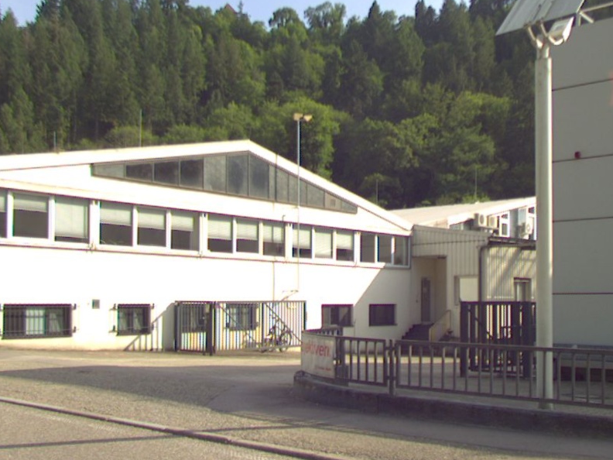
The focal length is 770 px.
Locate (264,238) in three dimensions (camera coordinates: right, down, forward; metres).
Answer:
(-1.46, 0.30, 26.77)

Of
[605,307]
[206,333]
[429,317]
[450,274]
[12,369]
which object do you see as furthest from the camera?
[429,317]

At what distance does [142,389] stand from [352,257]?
66.3 feet

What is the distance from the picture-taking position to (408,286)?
33242 mm

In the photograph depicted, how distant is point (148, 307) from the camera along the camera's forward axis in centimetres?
2290

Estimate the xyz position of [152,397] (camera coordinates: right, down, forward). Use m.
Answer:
(-2.01, 2.12, 9.96)

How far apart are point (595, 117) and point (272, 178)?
1511 cm

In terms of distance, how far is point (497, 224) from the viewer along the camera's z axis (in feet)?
130

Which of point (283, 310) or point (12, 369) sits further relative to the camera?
point (283, 310)

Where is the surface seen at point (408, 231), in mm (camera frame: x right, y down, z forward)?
(4387, 95, 33393)

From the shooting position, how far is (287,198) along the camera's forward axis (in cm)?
2757

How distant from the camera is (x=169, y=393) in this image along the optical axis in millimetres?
10332

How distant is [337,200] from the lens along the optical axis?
29.8 m

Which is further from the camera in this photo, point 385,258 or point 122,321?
point 385,258

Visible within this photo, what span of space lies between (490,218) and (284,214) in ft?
47.1

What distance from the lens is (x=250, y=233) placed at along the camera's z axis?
85.9 ft

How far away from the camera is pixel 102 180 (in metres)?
22.0

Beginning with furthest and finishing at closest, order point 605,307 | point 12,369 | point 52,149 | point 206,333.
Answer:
point 206,333, point 52,149, point 605,307, point 12,369

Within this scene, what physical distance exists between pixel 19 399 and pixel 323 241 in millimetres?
19877

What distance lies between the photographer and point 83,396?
10037mm

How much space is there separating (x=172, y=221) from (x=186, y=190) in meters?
1.08

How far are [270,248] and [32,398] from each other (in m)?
18.2

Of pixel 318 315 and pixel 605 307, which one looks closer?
pixel 605 307
